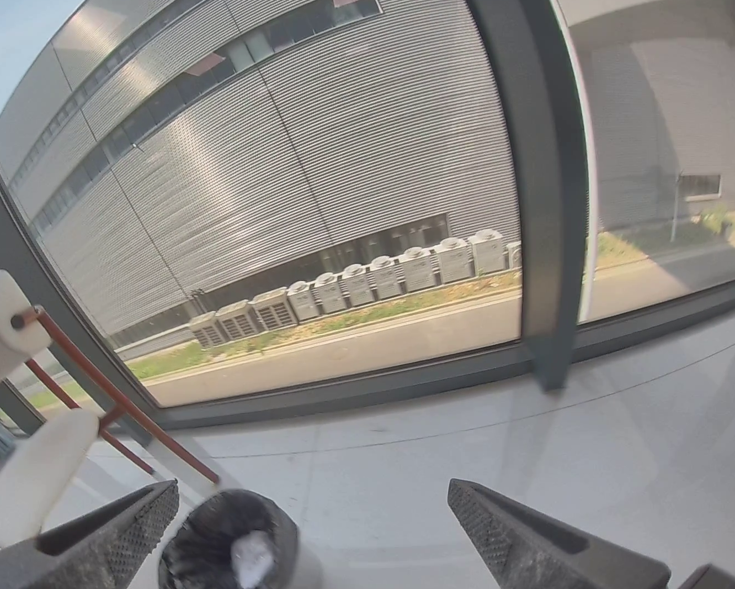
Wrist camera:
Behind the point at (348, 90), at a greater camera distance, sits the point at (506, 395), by 7.7 in.
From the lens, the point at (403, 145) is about 23.2 in away.
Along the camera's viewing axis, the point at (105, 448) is 34.4 in out.
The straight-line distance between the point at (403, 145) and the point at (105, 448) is 66.5 in.
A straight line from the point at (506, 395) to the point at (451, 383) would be 6.2 in long.
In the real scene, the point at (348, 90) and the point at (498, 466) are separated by 33.7 in, point to point.
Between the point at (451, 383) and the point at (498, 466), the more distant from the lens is the point at (451, 383).
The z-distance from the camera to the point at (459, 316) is 30.8 in.
